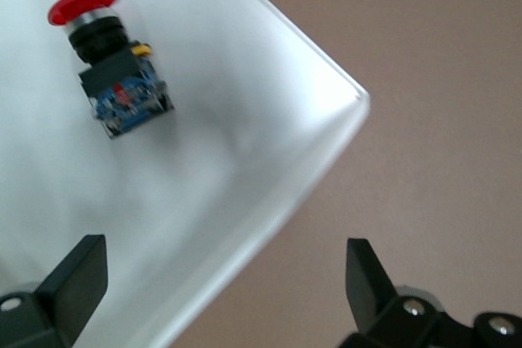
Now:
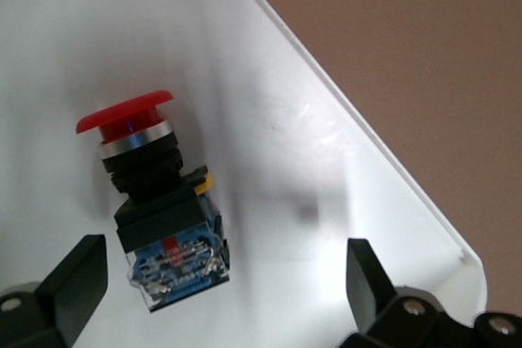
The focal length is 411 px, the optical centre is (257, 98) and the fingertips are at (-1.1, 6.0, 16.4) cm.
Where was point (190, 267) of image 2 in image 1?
[134, 104]
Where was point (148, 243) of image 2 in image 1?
[103, 90]
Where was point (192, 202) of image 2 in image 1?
[130, 58]
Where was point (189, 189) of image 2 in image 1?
[127, 50]
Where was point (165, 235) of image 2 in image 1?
[114, 83]
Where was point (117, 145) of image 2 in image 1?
[74, 23]
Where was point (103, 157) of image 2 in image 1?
[67, 35]
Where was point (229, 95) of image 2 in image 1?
out of view
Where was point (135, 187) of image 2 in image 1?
[90, 52]
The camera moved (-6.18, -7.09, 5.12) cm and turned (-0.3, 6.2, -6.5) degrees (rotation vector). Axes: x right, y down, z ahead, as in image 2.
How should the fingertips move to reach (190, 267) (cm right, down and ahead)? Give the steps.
In image 1: (134, 104)
Lens distortion: small
With the camera's turn undone = (134, 104) rotated by (0.3, -6.2, 6.5) degrees = (84, 85)
Shift in y = 85 - 267 = -182 px
Pixels from centre = 85 - 98 = -13 px
Depth = (focal length · move down - pixels from centre · move ahead) / shift = (411 · (-7.09) - (-13) · 5.12) / (-182) = (-2913.99 - (-66.56)) / (-182) = -2847.43 / (-182) = 15.6 cm
Right of the camera = (x - centre x) · depth / focal length = (190 - 257) · 15.6 / 411 = -2.5 cm
Down from the camera = (y - centre y) · depth / focal length = (267 - 98) · 15.6 / 411 = 6.4 cm
From the fingertips = (right, down, depth) - fingertips = (-2.5, 6.4, 15.6) - (-1.1, 6.0, 16.4) = (-1.4, 0.4, -0.8) cm
Between the fingers? yes
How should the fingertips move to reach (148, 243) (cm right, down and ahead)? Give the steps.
In image 1: (103, 90)
Lens distortion: small
With the camera's turn undone = (103, 90) rotated by (0.3, -6.2, 6.5) degrees = (52, 67)
Shift in y = 67 - 243 = -176 px
Pixels from centre = 67 - 98 = -31 px
Depth = (focal length · move down - pixels from centre · move ahead) / shift = (411 · (-7.09) - (-31) · 5.12) / (-176) = (-2913.99 - (-158.72)) / (-176) = -2755.27 / (-176) = 15.7 cm
Right of the camera = (x - centre x) · depth / focal length = (148 - 257) · 15.7 / 411 = -4.2 cm
Down from the camera = (y - centre y) · depth / focal length = (243 - 98) · 15.7 / 411 = 5.5 cm
From the fingertips = (right, down, depth) - fingertips = (-4.2, 5.5, 15.7) - (-1.1, 6.0, 16.4) = (-3.1, -0.5, -0.7) cm
Between the fingers? maybe
